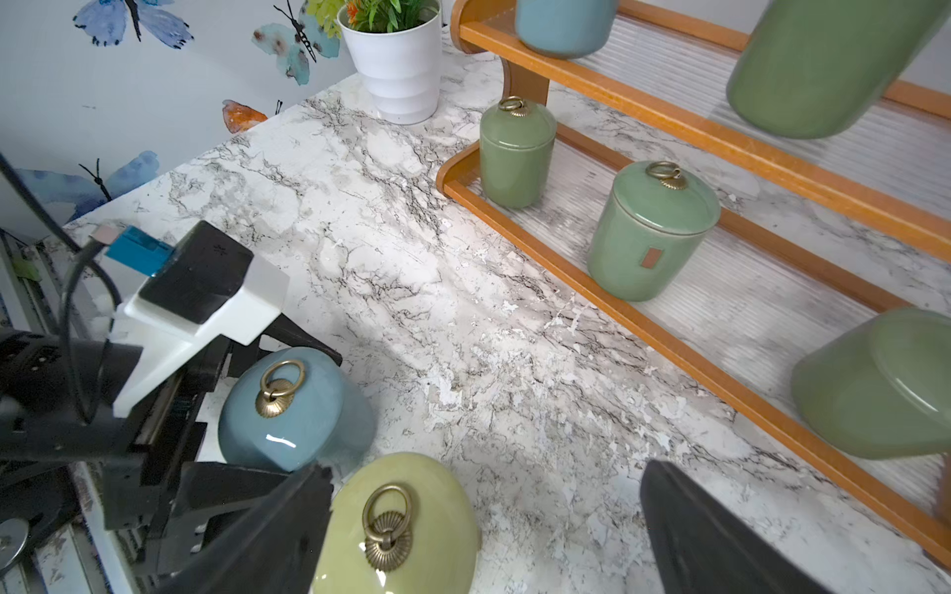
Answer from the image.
Q1. Would the green canister at (661, 209) be cut away before the middle if you cropped the photo bit by bit from its left side?
A1. no

Q2. For someone standing in front of the camera and facing it, is the green canister at (661, 209) to their left or right?
A2. left

